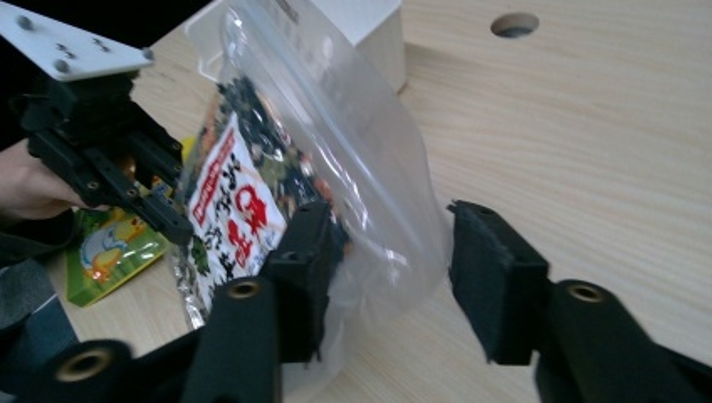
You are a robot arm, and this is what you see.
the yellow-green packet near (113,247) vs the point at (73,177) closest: The point at (73,177).
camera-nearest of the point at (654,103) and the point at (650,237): The point at (650,237).
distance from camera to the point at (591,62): 33.4 centimeters.
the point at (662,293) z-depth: 21.6 centimeters.
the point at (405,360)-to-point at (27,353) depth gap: 20.4 centimeters.
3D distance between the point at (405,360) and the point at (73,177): 24.7 centimeters.
